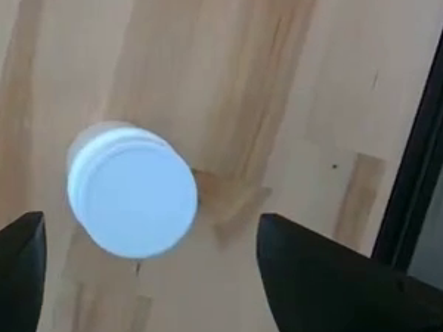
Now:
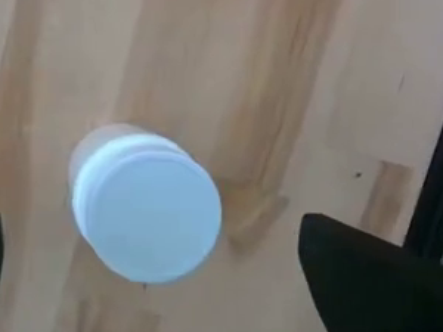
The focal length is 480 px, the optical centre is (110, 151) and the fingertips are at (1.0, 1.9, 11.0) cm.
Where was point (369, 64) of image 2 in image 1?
[344, 62]
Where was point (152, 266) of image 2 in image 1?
[137, 246]
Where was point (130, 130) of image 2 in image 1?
[120, 125]
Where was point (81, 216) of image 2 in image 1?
[76, 204]
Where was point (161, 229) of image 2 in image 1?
[143, 211]
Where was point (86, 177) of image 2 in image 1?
[78, 168]
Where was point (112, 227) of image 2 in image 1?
[103, 214]
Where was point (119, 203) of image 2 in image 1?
[108, 191]
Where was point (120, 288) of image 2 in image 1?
[114, 273]
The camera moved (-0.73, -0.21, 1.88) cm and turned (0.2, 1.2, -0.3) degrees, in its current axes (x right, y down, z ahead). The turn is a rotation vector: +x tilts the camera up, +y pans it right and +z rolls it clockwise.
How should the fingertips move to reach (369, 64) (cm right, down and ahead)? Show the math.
Match in image 1: (344, 62)
Lens distortion: small
With the camera's turn undone = (344, 62) rotated by (-0.2, -1.2, 0.3) degrees = (332, 66)
Parallax in x = 332 - 369 = -37 px
Pixels from centre = 332 - 110 = 222 px
Depth = (focal length * move right - pixels from centre * move ahead) / parallax = (480 * (-0.73) - 222 * 1.88) / (-37) = (-350.4 - 417.36) / (-37) = -767.76 / (-37) = 20.8 cm
Right of the camera = (x - centre x) * depth / focal length = (369 - 110) * 20.8 / 480 = 11.2 cm
Down from the camera = (y - centre y) * depth / focal length = (64 - 151) * 20.8 / 480 = -3.8 cm
Offset = (right, down, depth) - fingertips = (11.2, -3.8, 20.8) - (1.0, 1.9, 11.0) = (10.2, -5.7, 9.8) cm
Is that point where the fingertips would close? no
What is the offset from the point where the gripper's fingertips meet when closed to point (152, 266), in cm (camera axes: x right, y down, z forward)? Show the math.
Match in image 1: (137, 246)
Lens distortion: small
With the camera's turn undone = (137, 246) rotated by (-0.2, -1.2, 0.3) degrees = (126, 248)
Parallax in x = 126 - 152 = -26 px
Pixels from centre = 126 - 110 = 16 px
Depth = (focal length * move right - pixels from centre * move ahead) / parallax = (480 * (-0.73) - 16 * 1.88) / (-26) = (-350.4 - 30.08) / (-26) = -380.48 / (-26) = 14.6 cm
Right of the camera = (x - centre x) * depth / focal length = (152 - 110) * 14.6 / 480 = 1.3 cm
Down from the camera = (y - centre y) * depth / focal length = (266 - 151) * 14.6 / 480 = 3.5 cm
Offset = (right, down, depth) - fingertips = (1.3, 3.5, 14.6) - (1.0, 1.9, 11.0) = (0.3, 1.6, 3.6) cm
Is that point where the fingertips would close? no
